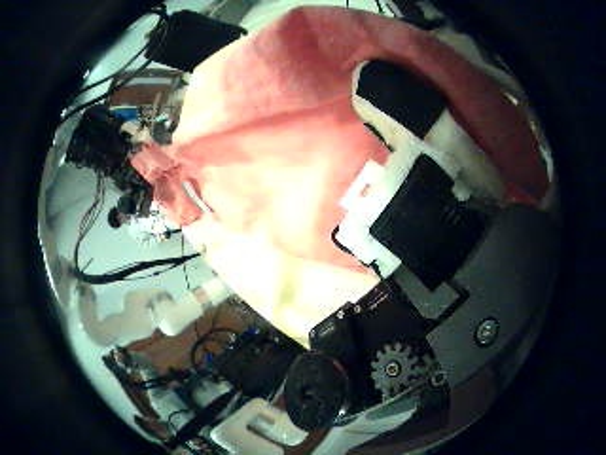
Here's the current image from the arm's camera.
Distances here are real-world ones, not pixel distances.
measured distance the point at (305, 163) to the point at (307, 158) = 0.8 centimeters
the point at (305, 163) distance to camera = 17.5 centimeters
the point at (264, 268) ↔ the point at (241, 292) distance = 18.9 centimeters
